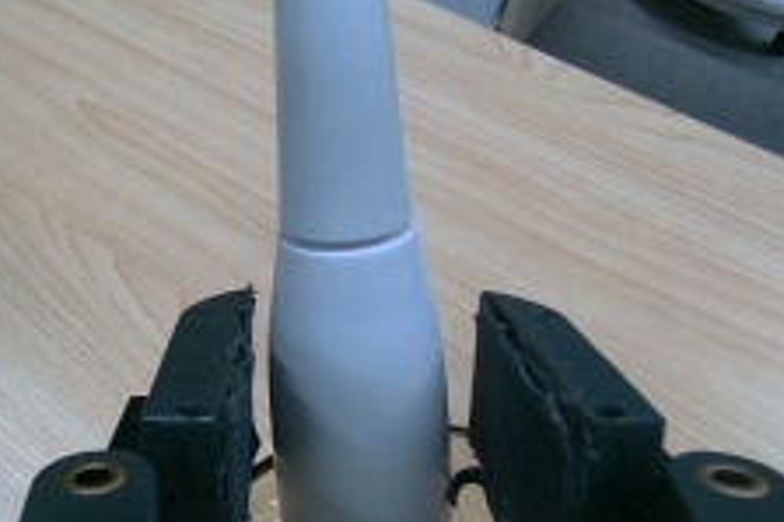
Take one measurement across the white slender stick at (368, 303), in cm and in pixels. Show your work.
Actual span ≈ 1.8 cm
Edge pixels: (271, 307), (432, 302)
Span in the image = √((432 - 271)² + (307 - 302)²) = 161 px
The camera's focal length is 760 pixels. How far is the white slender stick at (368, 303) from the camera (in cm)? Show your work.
Depth = focal length × actual span / span in the image = 760 × 1.8 / 161 = 8.5 cm
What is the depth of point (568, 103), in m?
0.355
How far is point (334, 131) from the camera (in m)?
0.077
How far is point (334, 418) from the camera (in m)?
0.085
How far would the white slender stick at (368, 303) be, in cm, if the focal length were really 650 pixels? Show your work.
Depth = focal length × actual span / span in the image = 650 × 1.8 / 161 = 7.3 cm
